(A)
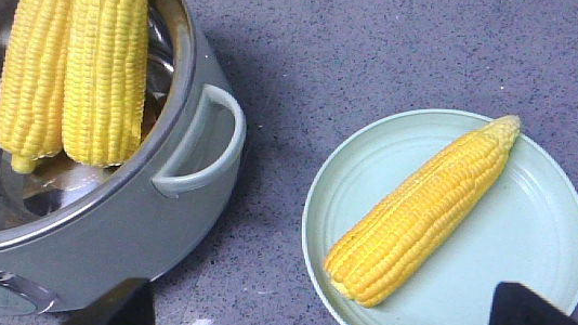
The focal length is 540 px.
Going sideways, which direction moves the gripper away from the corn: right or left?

left

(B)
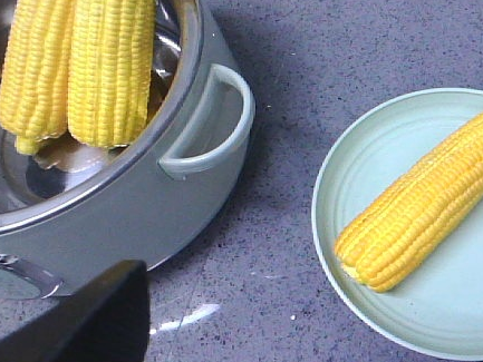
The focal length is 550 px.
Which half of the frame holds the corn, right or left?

right

